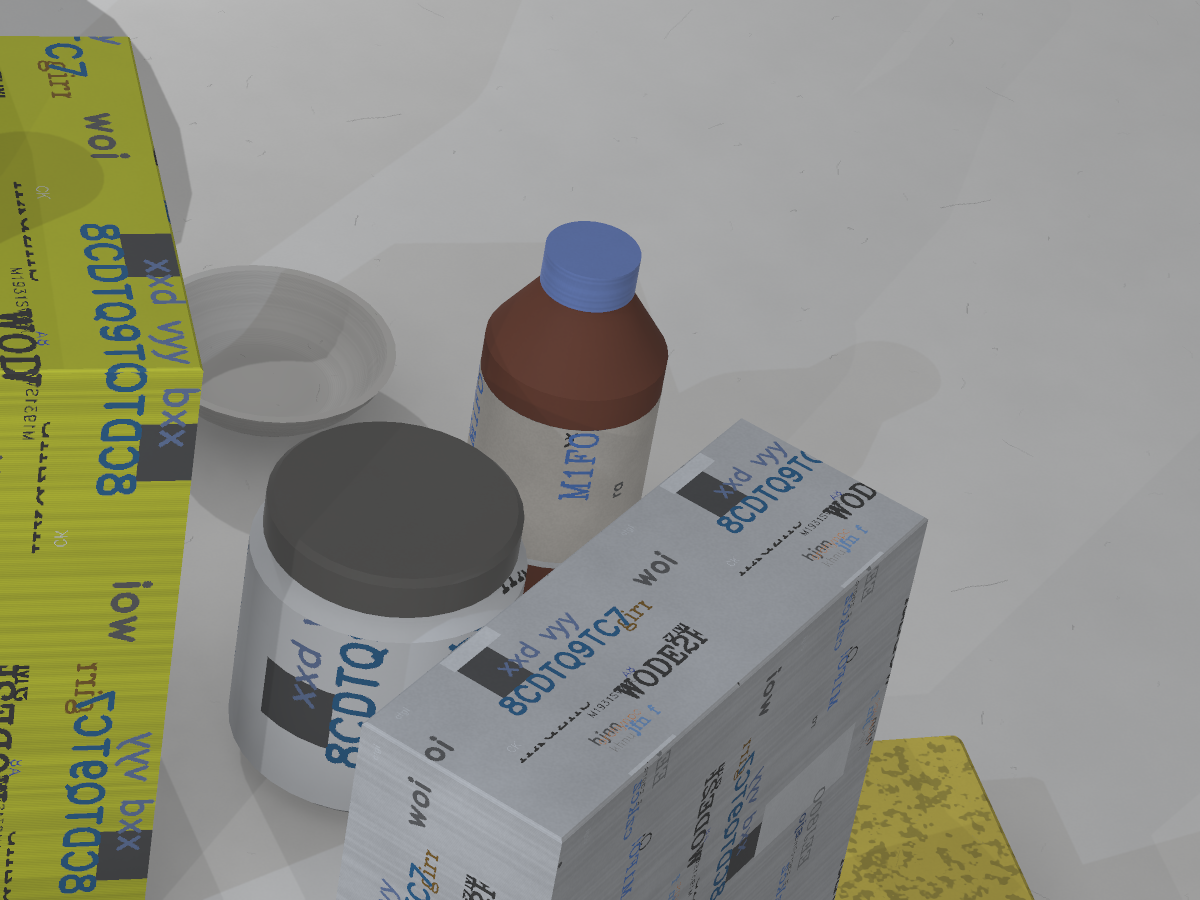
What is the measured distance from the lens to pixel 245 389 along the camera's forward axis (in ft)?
4.783

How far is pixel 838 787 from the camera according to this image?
1.154 m

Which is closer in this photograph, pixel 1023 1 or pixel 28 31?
pixel 28 31

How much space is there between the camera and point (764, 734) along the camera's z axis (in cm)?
108.4

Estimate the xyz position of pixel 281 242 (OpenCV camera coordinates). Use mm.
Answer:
(-112, -73, 1532)

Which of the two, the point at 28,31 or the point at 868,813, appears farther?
the point at 28,31

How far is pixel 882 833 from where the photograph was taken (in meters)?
1.289

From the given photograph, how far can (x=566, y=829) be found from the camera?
100.3 cm

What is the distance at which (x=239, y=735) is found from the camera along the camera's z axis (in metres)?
1.316

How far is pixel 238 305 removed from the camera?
1.480 metres

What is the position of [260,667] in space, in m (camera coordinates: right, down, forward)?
(-0.100, 0.064, 1.291)

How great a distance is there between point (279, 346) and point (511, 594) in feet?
0.739

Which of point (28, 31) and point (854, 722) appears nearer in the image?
point (854, 722)

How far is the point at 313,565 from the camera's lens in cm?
125.8

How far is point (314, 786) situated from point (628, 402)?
0.521ft

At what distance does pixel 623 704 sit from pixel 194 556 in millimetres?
379

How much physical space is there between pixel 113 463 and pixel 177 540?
33mm
